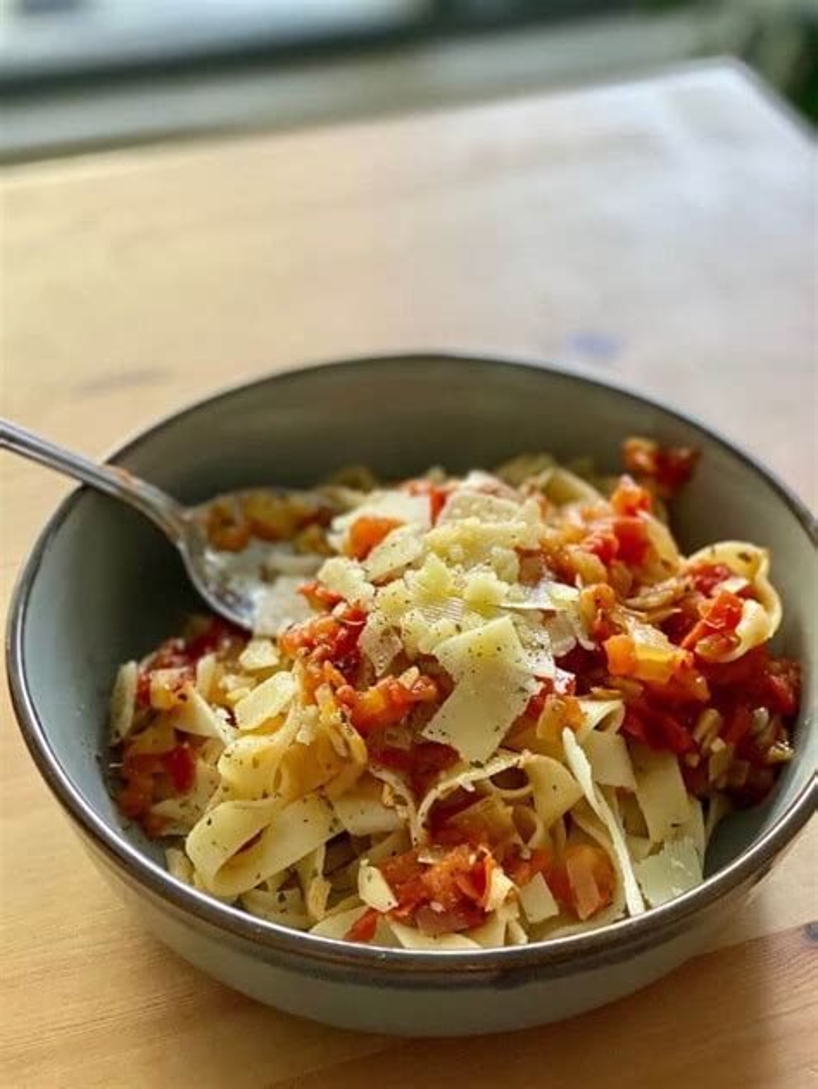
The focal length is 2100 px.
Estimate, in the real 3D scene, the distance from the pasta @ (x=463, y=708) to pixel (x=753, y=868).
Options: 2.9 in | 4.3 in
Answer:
2.9 in
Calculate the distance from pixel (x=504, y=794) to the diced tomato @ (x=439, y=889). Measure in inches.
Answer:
1.2 in
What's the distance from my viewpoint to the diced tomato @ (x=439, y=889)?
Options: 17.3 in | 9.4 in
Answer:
17.3 in
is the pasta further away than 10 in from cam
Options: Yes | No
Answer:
Yes
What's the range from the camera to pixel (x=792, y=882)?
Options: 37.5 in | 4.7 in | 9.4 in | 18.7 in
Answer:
18.7 in
